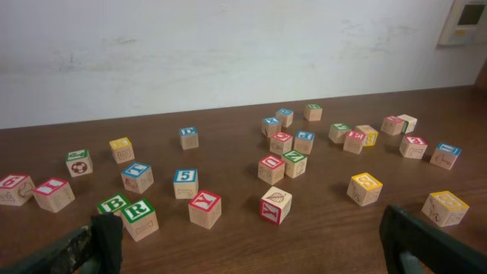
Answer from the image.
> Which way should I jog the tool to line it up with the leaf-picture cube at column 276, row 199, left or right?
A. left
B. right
B
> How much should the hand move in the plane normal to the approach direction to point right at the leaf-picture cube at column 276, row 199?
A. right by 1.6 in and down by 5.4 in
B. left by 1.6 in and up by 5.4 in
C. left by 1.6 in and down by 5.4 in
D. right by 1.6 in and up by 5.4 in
A
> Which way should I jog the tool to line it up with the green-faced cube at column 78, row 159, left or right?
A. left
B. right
A
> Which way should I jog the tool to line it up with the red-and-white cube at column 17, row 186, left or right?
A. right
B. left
B
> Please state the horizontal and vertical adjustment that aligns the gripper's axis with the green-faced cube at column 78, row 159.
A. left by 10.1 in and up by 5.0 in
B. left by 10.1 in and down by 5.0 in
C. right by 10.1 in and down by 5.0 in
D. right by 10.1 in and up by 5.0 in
B
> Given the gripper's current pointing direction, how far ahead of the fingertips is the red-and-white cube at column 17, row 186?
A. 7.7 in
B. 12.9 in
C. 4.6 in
A
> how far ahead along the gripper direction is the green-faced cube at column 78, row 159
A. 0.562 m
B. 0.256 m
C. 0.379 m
B
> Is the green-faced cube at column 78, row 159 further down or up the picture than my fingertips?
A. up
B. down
A
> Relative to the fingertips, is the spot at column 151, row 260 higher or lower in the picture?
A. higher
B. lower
B
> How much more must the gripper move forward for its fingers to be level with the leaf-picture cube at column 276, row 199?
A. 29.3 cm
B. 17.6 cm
B
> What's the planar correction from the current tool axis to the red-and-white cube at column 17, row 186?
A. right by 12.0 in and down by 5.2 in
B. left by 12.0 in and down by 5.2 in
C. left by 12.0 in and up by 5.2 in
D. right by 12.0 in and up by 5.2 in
B
